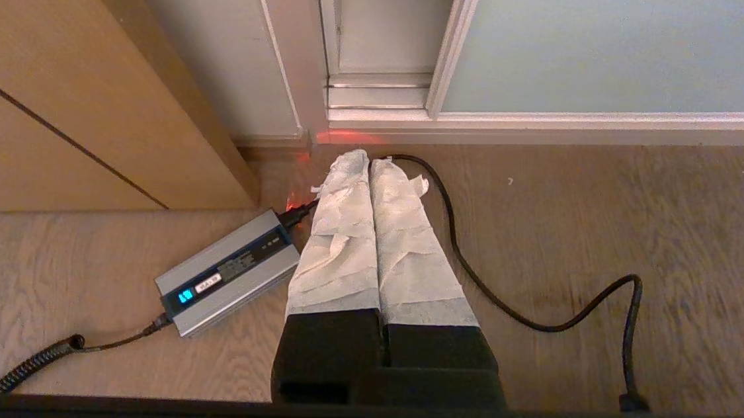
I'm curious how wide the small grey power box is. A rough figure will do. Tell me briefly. Something like 11 centimeters.
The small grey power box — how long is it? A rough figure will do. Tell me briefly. Looks like 22 centimeters.
